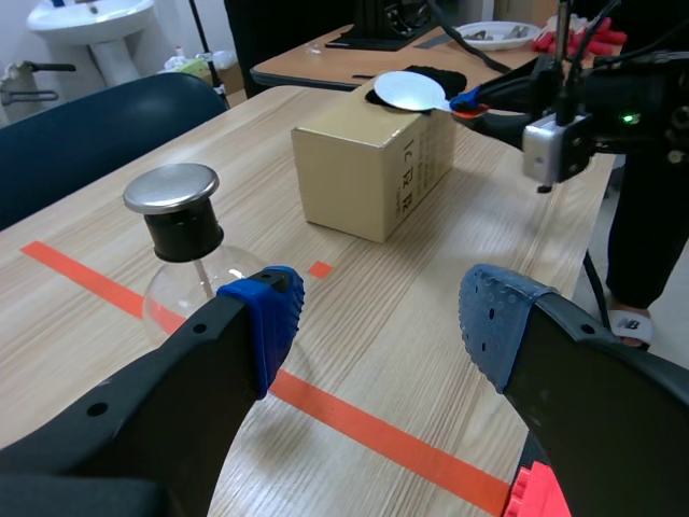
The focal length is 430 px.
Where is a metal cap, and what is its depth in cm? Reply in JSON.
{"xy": [168, 189], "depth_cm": 22.1}
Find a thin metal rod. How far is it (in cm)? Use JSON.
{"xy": [197, 263], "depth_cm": 24.3}
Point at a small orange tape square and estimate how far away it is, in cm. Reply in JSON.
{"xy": [319, 269], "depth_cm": 39.8}
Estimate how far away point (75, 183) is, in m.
0.584
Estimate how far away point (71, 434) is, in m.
0.066
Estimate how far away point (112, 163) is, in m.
0.617
